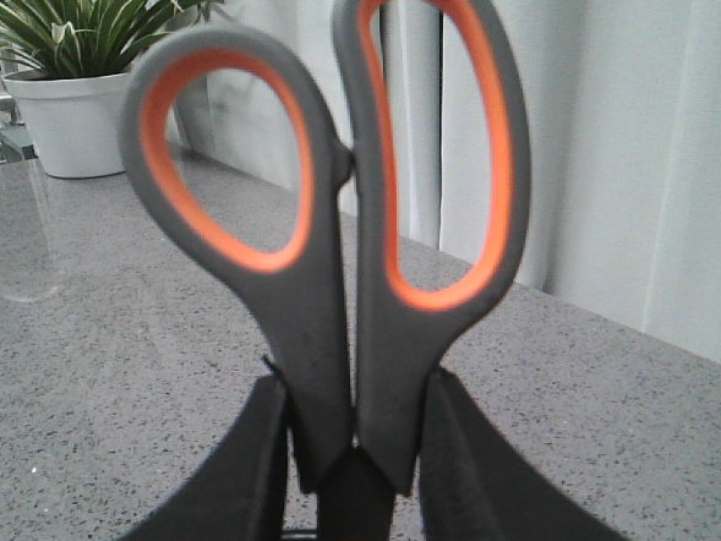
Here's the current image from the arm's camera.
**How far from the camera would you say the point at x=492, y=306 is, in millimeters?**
roughly 130 mm

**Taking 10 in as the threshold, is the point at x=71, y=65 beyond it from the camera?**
yes

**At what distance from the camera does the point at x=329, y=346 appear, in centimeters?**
roughly 12 cm

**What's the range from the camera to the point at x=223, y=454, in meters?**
roughly 0.09 m

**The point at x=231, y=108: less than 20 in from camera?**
no

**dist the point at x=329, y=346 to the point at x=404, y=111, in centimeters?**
roughly 48 cm

